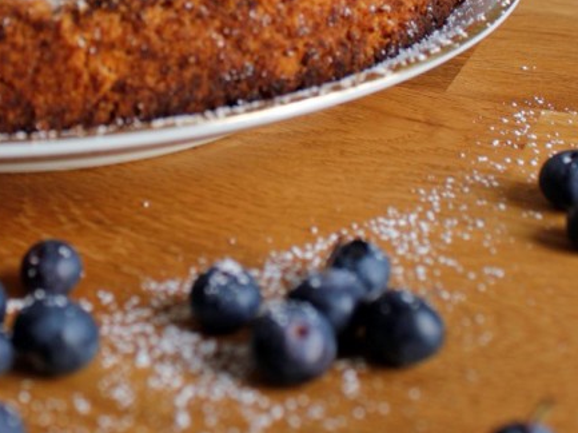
### What would the dark blue berry cluster @ (321,316) measure tip to tip (inches)?
roughly 1.6 inches

### What depth would a depth sensor at the camera report for the dark blue berry cluster @ (321,316) (inches)?
roughly 12.4 inches

